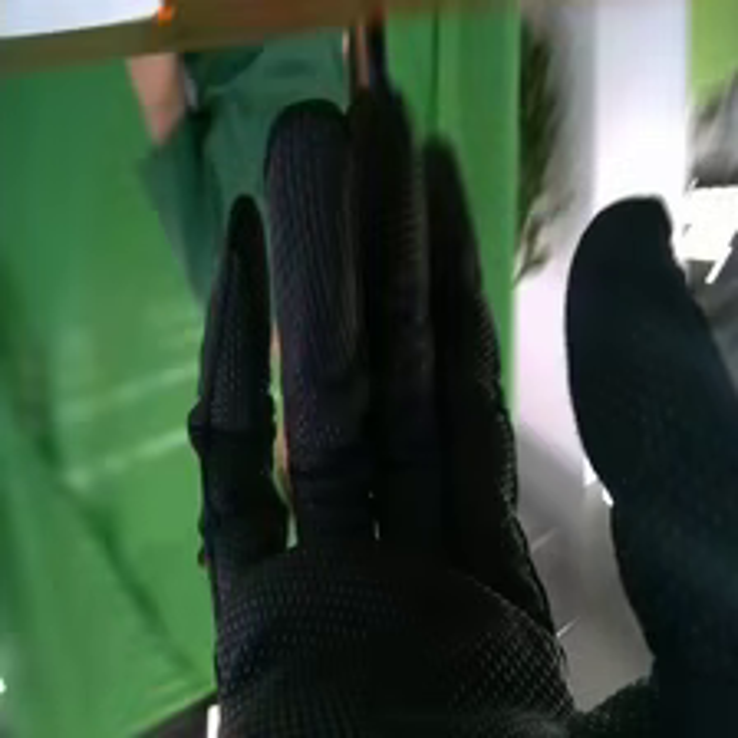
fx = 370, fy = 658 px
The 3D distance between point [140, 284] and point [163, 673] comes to 0.710 m.
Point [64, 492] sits 1.034 m from the camera.
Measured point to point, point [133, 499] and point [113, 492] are 0.052 m apart.
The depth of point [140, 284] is 1.051 m.
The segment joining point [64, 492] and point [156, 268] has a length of 0.434 m.
